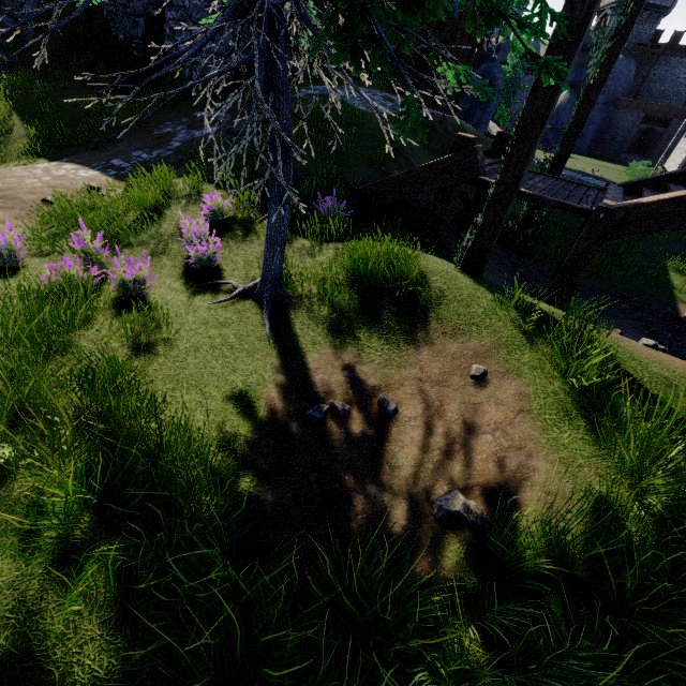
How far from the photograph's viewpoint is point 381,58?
2.03 meters

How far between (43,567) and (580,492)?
407 centimetres

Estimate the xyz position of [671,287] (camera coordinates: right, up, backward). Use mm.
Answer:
(10102, 1697, -10547)

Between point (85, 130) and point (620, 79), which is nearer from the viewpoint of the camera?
point (85, 130)

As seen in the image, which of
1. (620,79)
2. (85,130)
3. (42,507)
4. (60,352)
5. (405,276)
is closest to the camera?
(42,507)

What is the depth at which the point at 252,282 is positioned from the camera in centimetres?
540

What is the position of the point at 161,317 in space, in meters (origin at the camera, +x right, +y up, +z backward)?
(-2.33, 0.32, -4.41)

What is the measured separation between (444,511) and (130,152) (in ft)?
41.0

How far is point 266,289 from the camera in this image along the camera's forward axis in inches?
201

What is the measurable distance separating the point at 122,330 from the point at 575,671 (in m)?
5.19

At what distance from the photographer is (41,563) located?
7.13 ft

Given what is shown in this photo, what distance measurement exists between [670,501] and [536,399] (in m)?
1.31

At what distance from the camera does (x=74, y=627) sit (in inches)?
77.9

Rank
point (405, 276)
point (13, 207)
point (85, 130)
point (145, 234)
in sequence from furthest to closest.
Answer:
point (85, 130)
point (13, 207)
point (145, 234)
point (405, 276)

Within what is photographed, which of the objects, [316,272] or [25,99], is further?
[25,99]

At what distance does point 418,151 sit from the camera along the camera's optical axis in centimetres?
1222

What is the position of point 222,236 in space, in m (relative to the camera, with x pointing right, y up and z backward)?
(-2.29, 2.03, -6.53)

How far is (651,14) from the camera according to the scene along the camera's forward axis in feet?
125

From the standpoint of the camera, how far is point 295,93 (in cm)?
1282

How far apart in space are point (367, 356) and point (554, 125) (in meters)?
51.1

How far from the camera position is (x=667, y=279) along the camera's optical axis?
36.4 ft

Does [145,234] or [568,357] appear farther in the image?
[145,234]

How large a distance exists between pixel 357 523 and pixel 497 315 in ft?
10.9
